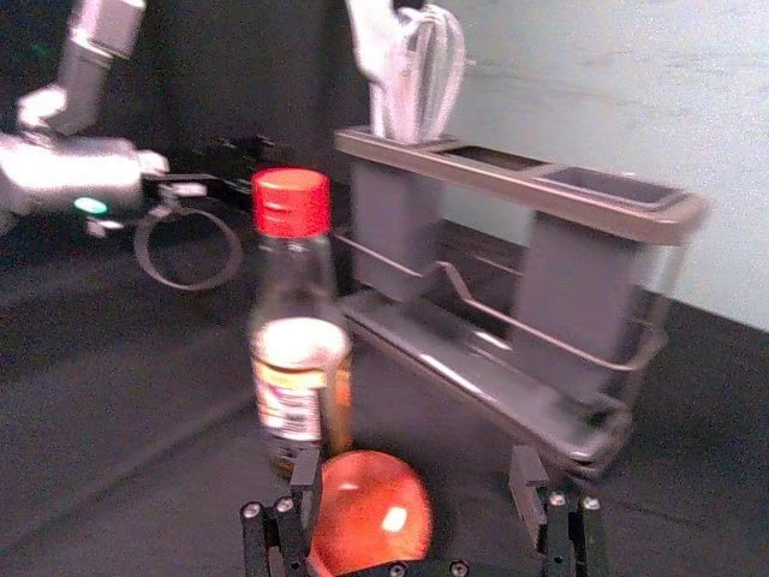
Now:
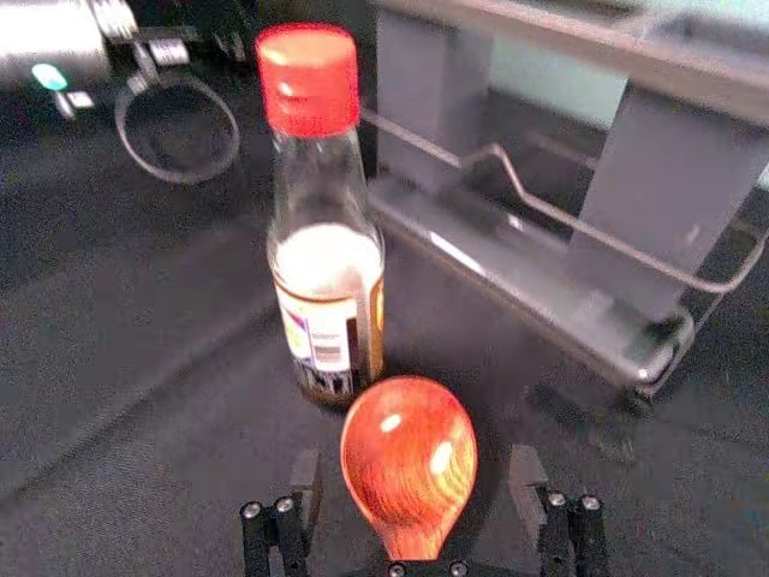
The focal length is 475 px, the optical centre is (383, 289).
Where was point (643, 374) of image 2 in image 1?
[581, 454]
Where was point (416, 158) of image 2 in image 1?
[386, 273]
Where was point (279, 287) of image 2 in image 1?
[259, 363]
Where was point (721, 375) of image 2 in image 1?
[655, 461]
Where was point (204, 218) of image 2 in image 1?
[203, 322]
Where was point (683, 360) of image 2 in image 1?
[621, 447]
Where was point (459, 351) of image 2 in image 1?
[420, 437]
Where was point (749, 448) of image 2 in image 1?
[680, 525]
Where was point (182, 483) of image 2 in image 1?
[155, 548]
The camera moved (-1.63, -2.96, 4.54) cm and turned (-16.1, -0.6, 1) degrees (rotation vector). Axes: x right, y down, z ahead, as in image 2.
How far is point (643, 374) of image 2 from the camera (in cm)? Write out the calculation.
Same point in image 1: (581, 454)
Lens distortion: small
With the camera's turn undone = (581, 454) rotated by (16.1, 0.6, -1) degrees = (578, 311)
Shift in x = 578 - 643 = -65 px
Pixels from centre = 578 - 383 = 195 px
Depth = (focal length · move right - pixels from centre · move ahead) / shift = (475 · (-1.63) - 195 · 4.54) / (-65) = (-774.25 - 885.3) / (-65) = -1659.55 / (-65) = 25.5 cm
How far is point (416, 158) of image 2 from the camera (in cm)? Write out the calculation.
Same point in image 1: (386, 273)
Lens distortion: small
With the camera's turn undone = (386, 273) rotated by (16.1, 0.6, -1) degrees = (390, 134)
Shift in x = 390 - 416 = -26 px
Pixels from centre = 390 - 383 = 7 px
Depth = (focal length · move right - pixels from centre · move ahead) / shift = (475 · (-1.63) - 7 · 4.54) / (-26) = (-774.25 - 31.78) / (-26) = -806.03 / (-26) = 31.0 cm
